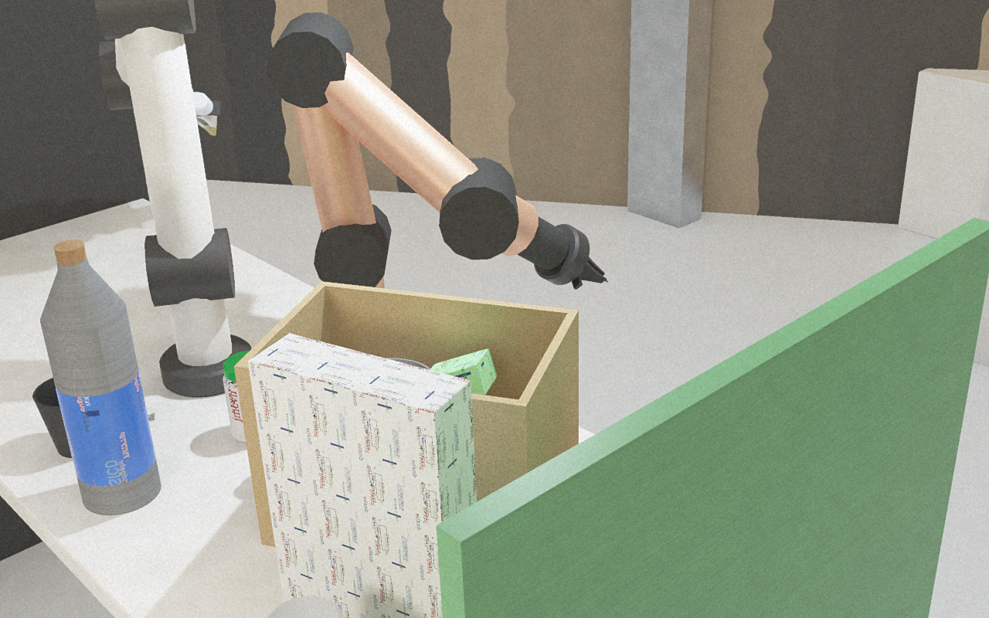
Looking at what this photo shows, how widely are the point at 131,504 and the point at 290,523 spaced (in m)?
0.330

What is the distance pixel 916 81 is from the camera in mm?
3332

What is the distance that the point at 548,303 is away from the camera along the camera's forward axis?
3132mm

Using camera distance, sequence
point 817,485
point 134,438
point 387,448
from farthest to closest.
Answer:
point 134,438 → point 387,448 → point 817,485

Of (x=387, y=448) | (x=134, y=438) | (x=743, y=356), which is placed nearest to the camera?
(x=743, y=356)

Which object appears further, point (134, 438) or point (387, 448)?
point (134, 438)

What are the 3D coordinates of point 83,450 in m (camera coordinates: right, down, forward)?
(-0.447, 0.154, 1.264)

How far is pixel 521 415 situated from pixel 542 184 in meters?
2.753

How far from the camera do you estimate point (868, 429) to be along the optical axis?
90.6 cm

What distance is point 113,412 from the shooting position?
124.7cm

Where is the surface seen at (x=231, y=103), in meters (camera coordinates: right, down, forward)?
(-0.891, -0.695, 3.928)

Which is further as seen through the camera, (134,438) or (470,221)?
(470,221)

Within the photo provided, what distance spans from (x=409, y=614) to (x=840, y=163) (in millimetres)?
2800

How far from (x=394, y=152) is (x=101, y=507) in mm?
530

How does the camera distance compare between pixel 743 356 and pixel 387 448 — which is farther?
pixel 387 448

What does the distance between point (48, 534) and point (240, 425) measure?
24.8cm

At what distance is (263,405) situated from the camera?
100.7cm

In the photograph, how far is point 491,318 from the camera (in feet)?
4.122

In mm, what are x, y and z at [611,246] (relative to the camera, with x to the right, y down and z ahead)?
(348, -185, 3453)

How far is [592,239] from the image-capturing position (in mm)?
3504

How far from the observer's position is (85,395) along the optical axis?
1.230 meters

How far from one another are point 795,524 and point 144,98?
902mm

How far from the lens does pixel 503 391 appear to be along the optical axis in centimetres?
129.4
